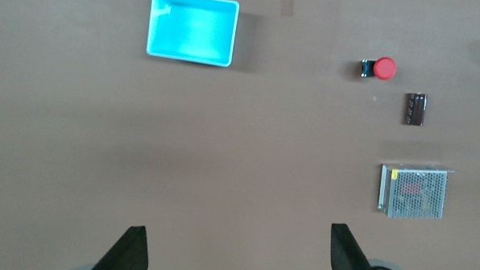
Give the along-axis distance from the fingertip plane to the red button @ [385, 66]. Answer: 0.374 m
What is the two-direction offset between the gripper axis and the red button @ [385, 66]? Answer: right by 0.222 m; up by 0.110 m
